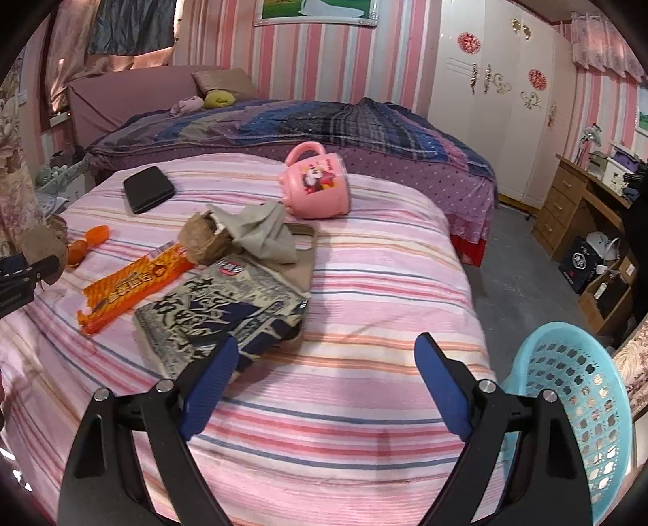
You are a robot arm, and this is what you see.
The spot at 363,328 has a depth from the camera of 178 mm.
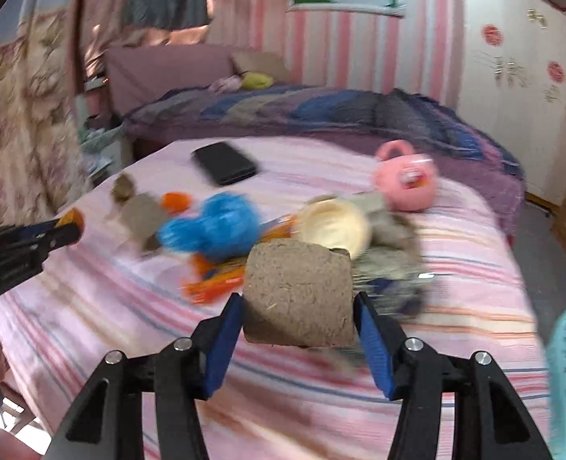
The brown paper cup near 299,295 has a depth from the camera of 110 mm.
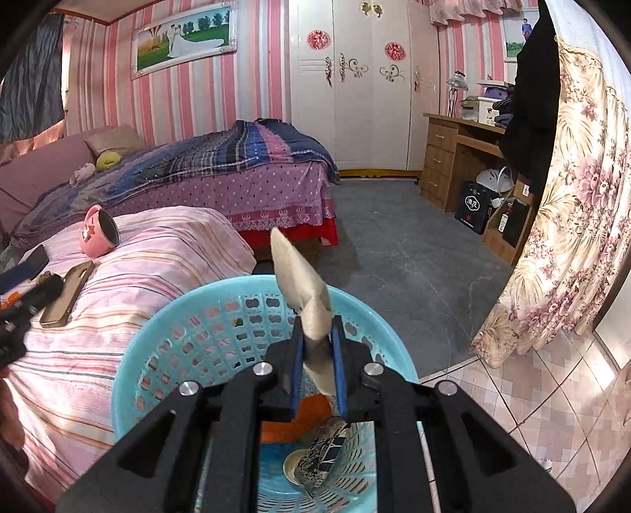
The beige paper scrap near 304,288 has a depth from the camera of 117 mm.
